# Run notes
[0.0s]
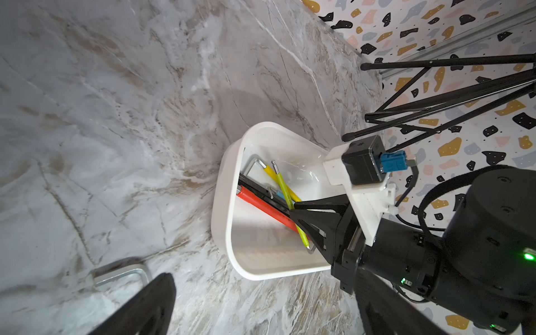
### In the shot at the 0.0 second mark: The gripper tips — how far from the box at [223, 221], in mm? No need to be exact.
Looks like 94 millimetres.

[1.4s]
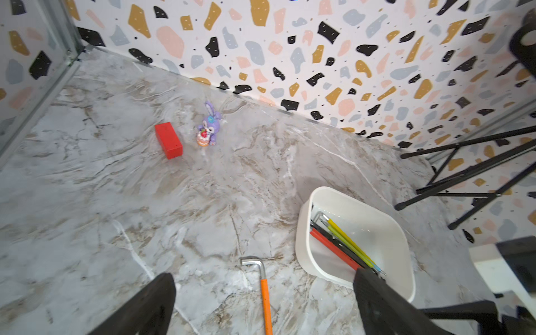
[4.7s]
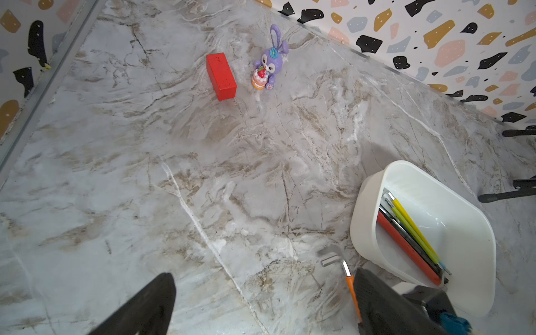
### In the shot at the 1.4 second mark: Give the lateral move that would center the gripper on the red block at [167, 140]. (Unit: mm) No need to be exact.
176 millimetres left, roughly.

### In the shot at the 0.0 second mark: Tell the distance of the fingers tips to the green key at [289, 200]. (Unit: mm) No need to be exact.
196 millimetres from the fingertips.

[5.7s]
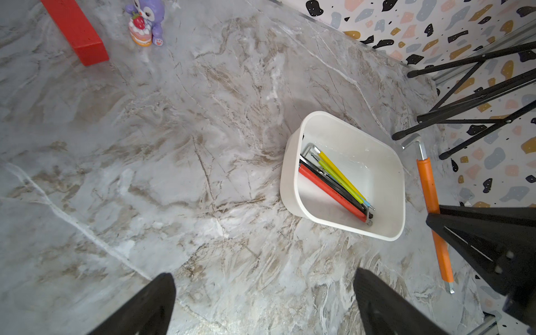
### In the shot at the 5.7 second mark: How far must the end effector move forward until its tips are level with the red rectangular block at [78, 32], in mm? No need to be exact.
187 millimetres more.

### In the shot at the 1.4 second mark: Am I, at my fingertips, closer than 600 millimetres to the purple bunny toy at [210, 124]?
yes

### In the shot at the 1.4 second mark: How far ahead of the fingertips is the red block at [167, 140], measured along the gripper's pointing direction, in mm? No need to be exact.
Looks like 270 millimetres.

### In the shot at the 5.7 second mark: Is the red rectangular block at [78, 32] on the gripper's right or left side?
Left, I think.

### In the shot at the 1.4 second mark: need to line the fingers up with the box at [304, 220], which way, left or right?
Right, as far as I can tell.

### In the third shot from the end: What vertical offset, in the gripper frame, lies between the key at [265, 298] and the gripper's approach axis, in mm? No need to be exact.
215 millimetres down in the wrist view.

